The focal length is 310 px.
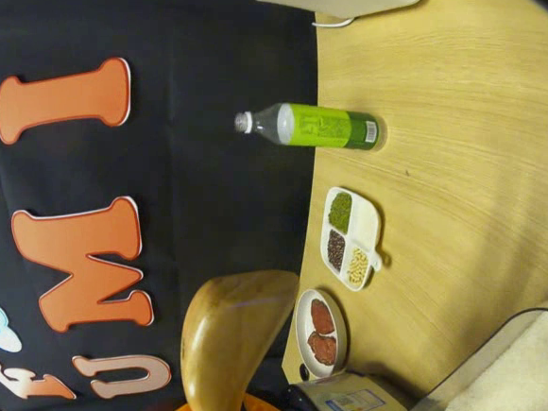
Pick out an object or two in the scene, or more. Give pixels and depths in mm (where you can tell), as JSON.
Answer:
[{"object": "wooden table", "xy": [464, 103]}, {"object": "small plate", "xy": [320, 330], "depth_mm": 599}, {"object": "wooden spoon", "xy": [232, 349], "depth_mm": 82}, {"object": "green bottle", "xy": [317, 126], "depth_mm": 380}]

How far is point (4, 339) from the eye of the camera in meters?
0.535

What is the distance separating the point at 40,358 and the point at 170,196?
0.731 metres

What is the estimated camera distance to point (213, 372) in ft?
0.260

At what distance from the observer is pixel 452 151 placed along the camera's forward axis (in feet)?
0.991

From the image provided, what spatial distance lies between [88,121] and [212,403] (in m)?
0.623

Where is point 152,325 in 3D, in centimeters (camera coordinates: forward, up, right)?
(70.3, -36.1, -32.3)

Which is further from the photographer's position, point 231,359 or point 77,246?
point 77,246

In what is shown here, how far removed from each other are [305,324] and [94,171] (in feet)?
2.038

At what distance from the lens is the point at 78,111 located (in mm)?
497

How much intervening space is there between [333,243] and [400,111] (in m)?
0.309

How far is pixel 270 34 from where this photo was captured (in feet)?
1.824

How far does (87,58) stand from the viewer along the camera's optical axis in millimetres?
464

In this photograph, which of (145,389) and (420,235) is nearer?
(420,235)

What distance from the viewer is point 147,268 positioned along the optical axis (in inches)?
25.68

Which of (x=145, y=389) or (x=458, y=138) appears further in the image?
(x=145, y=389)

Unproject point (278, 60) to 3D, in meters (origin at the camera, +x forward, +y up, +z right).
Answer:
(0.584, 0.356, 0.024)

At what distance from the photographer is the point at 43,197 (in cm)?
51.6
